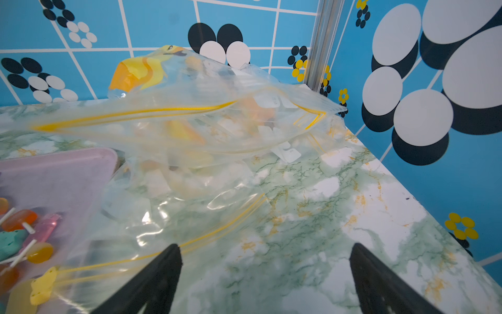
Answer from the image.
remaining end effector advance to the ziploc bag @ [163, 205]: 8.7 centimeters
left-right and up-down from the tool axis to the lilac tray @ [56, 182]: left 23.8 centimeters, down 3.0 centimeters
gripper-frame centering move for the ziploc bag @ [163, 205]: left 11.0 centimeters, down 4.7 centimeters
